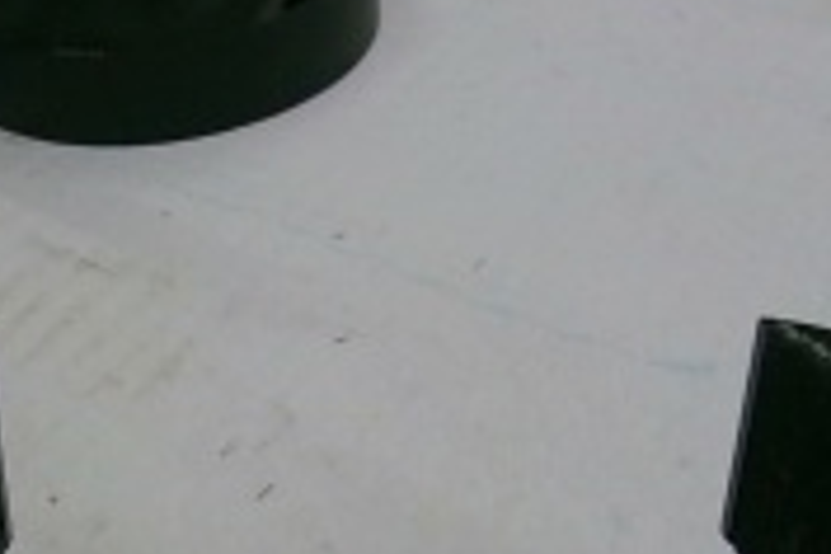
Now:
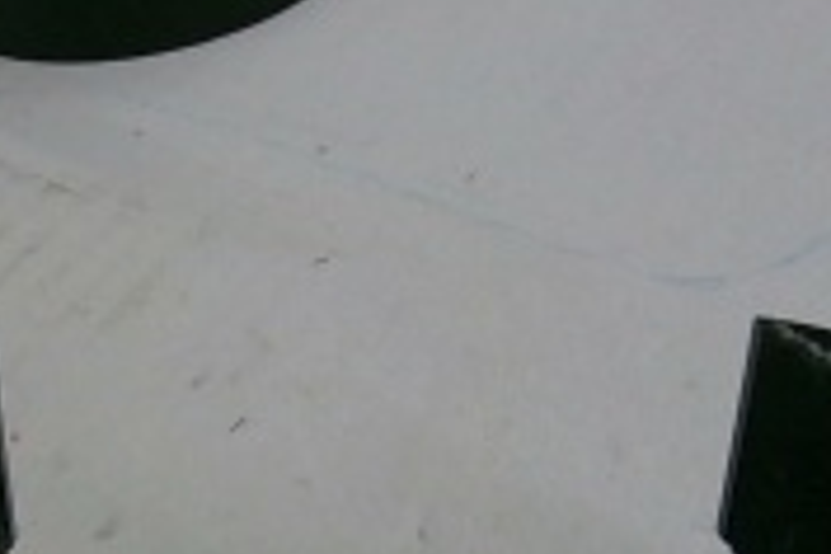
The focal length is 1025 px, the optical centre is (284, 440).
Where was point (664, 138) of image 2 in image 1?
[657, 233]
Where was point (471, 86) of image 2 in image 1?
[478, 180]
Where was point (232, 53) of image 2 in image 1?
[253, 143]
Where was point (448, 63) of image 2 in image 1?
[456, 158]
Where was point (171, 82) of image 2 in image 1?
[196, 168]
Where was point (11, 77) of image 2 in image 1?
[44, 159]
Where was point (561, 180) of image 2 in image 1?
[562, 270]
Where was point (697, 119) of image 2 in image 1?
[687, 216]
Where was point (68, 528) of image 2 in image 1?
out of view
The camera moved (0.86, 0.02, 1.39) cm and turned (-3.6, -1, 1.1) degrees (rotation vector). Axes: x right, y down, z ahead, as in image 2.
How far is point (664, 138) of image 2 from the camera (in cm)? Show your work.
Match in image 1: (657, 233)
Lens distortion: small
Corrected for the turn = (657, 233) rotated by (3.6, 1, -1.1) degrees = (678, 156)
Shift in y = 156 - 138 = 18 px
Pixels from centre = 156 - 440 = -284 px
Depth = (focal length * move down - pixels from centre * move ahead) / shift = (1025 * 0.02 - (-284) * 1.39) / 18 = (20.5 - (-394.76)) / 18 = 415.26 / 18 = 23.1 cm
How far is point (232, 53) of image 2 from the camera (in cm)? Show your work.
Match in image 1: (253, 143)
Lens distortion: small
Corrected for the turn = (253, 143) rotated by (3.6, 1, -1.1) degrees = (264, 72)
Shift in x = 264 - 232 = 32 px
Pixels from centre = 264 - 284 = -20 px
Depth = (focal length * move right - pixels from centre * move ahead) / shift = (1025 * 0.86 - (-20) * 1.39) / 32 = (881.5 - (-27.8)) / 32 = 909.3 / 32 = 28.4 cm
